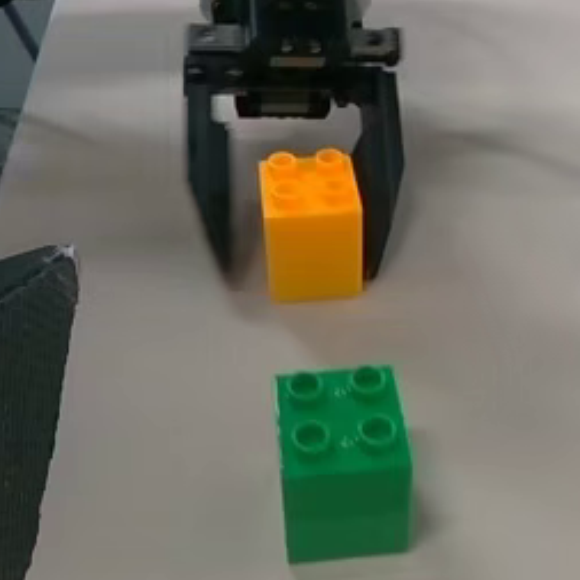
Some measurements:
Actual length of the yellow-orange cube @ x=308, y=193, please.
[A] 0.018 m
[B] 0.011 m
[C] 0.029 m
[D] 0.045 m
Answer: [D]
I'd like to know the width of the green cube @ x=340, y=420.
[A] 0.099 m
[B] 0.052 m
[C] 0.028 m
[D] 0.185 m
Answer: [C]
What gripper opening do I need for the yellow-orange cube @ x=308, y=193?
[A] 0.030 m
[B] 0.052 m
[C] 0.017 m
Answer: [A]
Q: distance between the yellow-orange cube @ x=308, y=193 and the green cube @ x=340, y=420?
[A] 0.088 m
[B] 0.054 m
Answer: [A]
